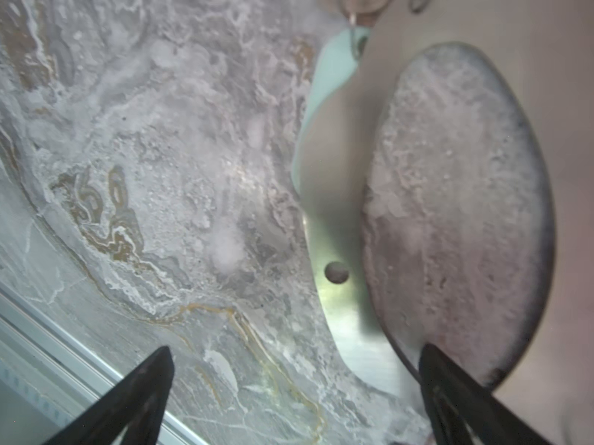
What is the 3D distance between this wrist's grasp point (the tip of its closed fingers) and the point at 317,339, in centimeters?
1.8

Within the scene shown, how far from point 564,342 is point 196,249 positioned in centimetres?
13.5

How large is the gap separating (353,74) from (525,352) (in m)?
0.102

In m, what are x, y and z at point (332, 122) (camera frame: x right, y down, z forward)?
(0.011, -0.029, 0.077)

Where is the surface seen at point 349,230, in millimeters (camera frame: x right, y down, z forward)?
(18, 3, 88)

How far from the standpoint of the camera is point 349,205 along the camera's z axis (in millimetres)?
85

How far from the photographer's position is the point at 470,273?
0.081 meters

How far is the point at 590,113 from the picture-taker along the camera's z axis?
6.0 cm

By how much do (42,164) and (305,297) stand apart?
0.452 feet

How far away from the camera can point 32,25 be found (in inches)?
3.66

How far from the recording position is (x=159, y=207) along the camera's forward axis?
0.107 metres

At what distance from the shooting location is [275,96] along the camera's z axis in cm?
7.8

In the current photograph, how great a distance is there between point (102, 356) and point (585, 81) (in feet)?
0.830

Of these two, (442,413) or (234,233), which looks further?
(234,233)

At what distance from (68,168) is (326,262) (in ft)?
0.410

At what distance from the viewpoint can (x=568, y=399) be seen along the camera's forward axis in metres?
0.088

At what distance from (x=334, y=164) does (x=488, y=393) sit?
0.070 metres

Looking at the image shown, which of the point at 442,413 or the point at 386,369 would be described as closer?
the point at 442,413

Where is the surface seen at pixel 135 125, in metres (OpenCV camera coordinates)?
(-0.063, -0.035, 0.096)

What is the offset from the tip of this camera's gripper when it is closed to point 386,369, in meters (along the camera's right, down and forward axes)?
(0.039, 0.008, 0.009)

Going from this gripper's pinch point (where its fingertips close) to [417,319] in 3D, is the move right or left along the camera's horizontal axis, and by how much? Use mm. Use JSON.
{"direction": "right", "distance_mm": 46}

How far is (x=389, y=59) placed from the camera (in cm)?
6.7

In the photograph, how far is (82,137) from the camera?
10.6 cm

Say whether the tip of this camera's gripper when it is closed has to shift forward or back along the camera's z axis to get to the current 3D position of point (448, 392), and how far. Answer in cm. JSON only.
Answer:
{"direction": "back", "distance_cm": 2.5}
